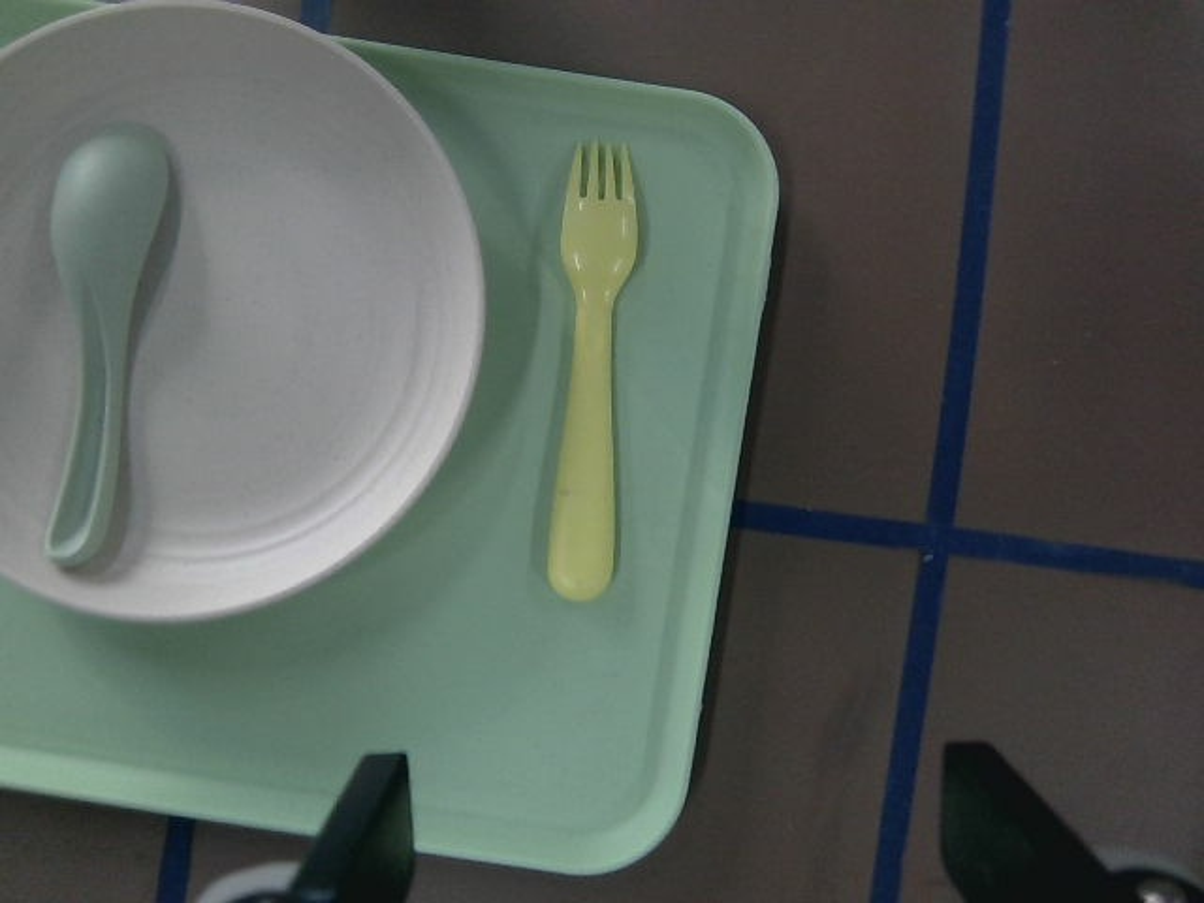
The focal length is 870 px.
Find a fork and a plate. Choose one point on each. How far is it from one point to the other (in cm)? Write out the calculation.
Fork: pixel (587, 367), depth ≈ 29.4 cm
Plate: pixel (283, 377), depth ≈ 29.1 cm
Difference in the image plane ≈ 10.2 cm
Depth difference = 29.4 - 29.1 = 0.3 cm
Total distance = √(difference in the image plane² + depth difference²) = √(10.2² + 0.3²) = 10.2 cm
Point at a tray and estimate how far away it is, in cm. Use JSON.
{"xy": [471, 715], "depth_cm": 29.3}
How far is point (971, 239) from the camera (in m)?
0.30
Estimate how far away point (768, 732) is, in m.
0.29
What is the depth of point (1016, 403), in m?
0.30
